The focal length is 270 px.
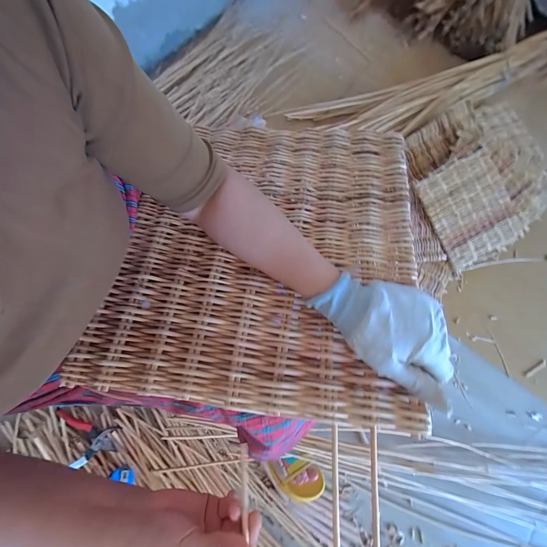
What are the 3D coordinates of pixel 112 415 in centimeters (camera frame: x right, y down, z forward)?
(-40.5, 35.5, 67.2)

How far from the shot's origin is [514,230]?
32.98 inches

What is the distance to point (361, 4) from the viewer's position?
3.718 feet

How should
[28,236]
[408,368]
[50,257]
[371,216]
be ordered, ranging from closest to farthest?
[28,236]
[50,257]
[408,368]
[371,216]

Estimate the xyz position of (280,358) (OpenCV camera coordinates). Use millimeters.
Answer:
(8, 99, 312)

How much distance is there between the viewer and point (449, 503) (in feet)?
2.270

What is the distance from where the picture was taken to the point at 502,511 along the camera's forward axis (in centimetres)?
67.2

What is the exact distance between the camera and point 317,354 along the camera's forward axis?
0.314 meters

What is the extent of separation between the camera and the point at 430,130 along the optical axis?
2.945ft

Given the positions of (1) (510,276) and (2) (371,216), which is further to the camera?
(1) (510,276)

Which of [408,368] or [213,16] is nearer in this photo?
[408,368]

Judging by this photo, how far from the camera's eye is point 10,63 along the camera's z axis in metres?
0.142

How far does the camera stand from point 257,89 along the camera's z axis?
3.346 ft

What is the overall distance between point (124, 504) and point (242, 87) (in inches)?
44.95

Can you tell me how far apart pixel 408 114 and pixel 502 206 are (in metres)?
0.423

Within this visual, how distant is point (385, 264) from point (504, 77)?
3.976 feet

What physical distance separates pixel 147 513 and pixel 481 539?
889 mm

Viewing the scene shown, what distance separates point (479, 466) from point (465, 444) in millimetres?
54

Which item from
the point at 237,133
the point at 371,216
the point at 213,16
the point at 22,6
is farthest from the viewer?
the point at 213,16

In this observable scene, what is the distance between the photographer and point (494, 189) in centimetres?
83.3

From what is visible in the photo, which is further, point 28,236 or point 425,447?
point 425,447

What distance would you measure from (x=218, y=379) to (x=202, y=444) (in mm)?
547

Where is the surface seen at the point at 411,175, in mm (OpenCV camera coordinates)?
(456, -324, 882)
